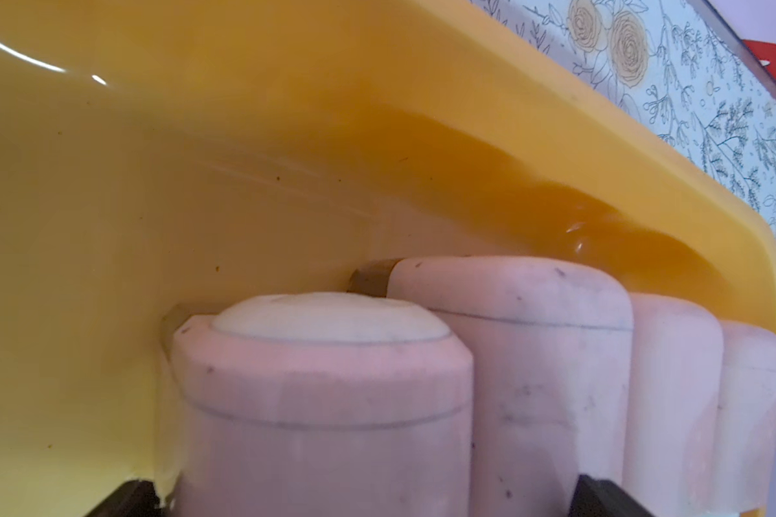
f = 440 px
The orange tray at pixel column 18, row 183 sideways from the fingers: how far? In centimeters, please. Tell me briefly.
It comes to 9.0 cm left.
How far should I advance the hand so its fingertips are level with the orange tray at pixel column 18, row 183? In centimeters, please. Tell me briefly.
Something like 4.6 cm.
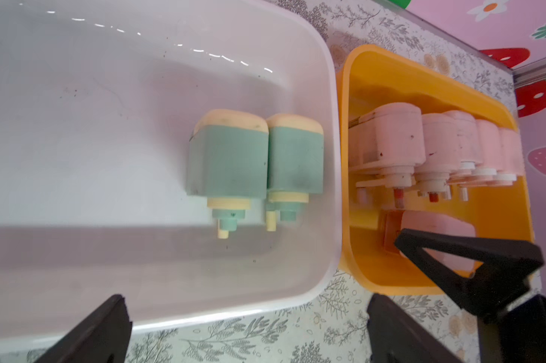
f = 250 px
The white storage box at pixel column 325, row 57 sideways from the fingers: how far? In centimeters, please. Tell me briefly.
It comes to 7.6 cm right.
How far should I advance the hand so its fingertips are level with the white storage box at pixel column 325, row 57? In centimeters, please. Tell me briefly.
Something like 21.2 cm.
